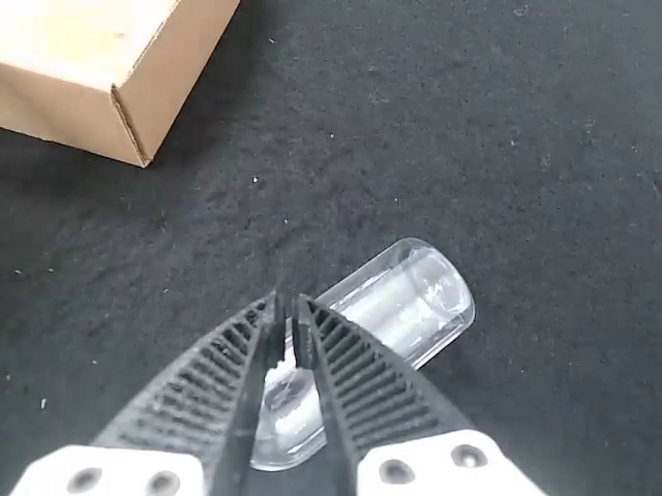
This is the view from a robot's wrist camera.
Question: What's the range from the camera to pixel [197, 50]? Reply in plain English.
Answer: The estimated depth of pixel [197, 50] from the camera is 9.8 in.

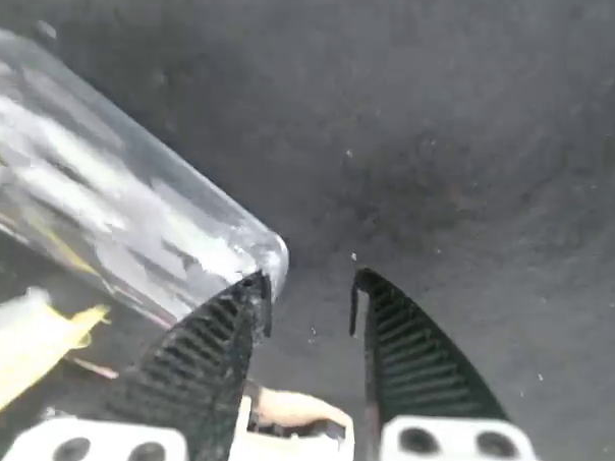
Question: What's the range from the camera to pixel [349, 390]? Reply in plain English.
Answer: The estimated depth of pixel [349, 390] from the camera is 8.0 in.

